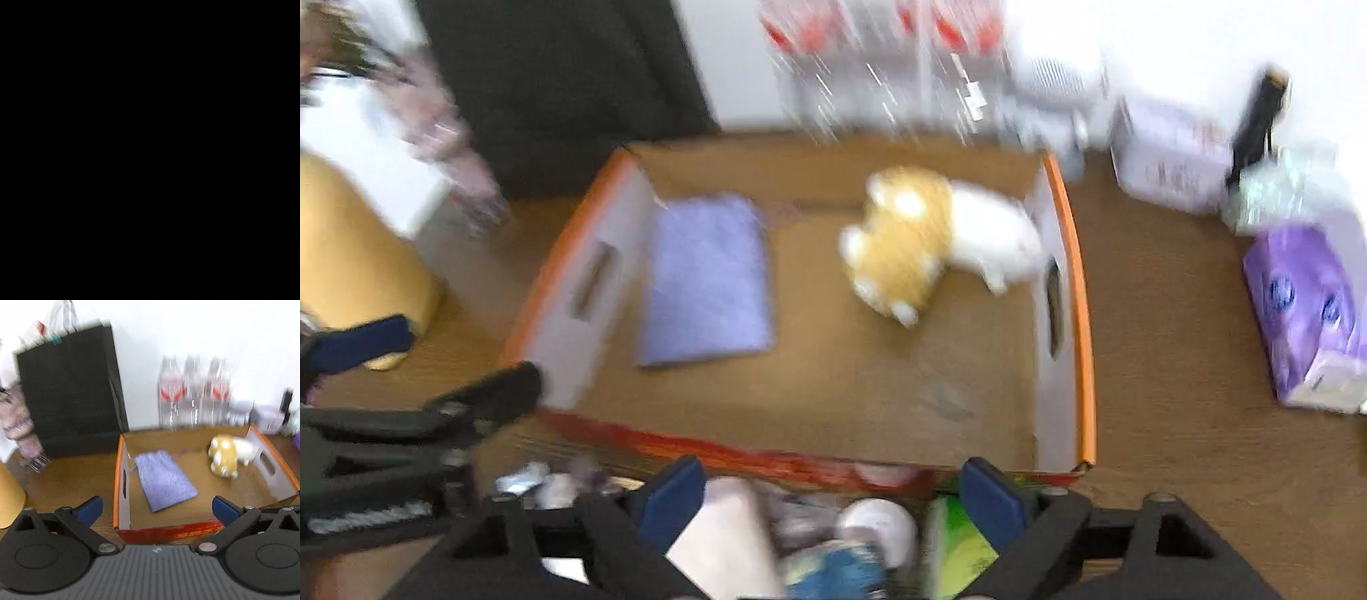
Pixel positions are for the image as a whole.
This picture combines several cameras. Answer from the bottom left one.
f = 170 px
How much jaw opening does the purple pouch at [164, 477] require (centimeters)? 9.4 cm
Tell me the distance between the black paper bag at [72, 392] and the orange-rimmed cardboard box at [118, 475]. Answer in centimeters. 22.1 cm
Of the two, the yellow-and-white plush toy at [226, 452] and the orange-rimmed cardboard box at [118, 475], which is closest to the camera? The orange-rimmed cardboard box
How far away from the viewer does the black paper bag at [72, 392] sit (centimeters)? 33.7 cm
